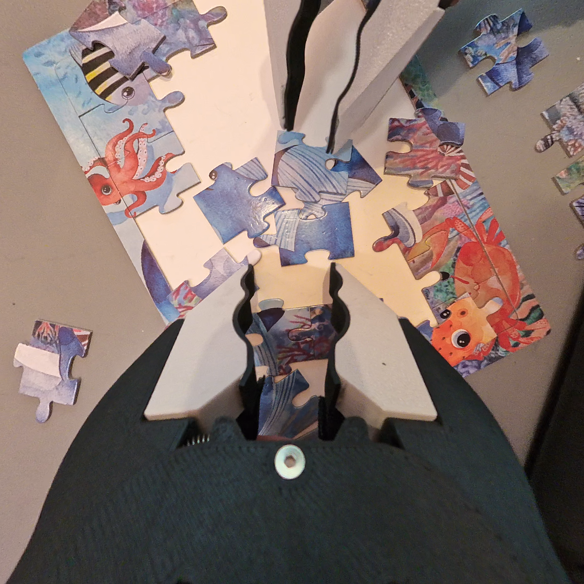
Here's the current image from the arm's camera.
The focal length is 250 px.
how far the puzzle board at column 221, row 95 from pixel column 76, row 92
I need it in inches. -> 3.5 inches
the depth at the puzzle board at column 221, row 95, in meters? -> 0.151 meters
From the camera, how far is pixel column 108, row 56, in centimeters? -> 15.0 centimeters
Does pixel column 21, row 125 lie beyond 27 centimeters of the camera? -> No
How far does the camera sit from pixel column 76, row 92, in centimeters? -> 14.9 centimeters
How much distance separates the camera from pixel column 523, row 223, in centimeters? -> 15.7 centimeters
